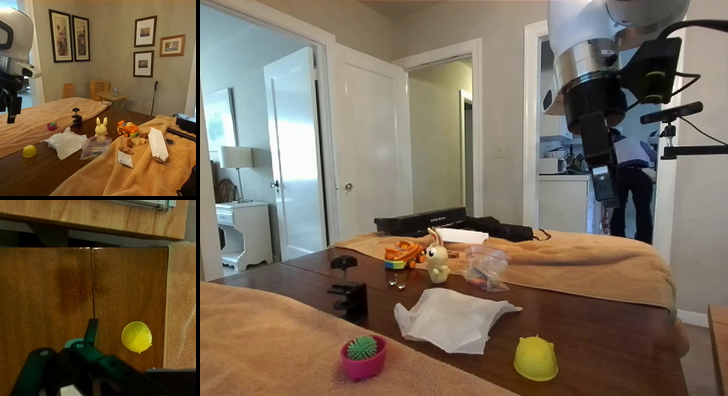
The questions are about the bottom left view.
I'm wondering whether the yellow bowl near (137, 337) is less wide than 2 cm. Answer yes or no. No.
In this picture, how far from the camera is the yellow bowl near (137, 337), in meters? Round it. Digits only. 0.36
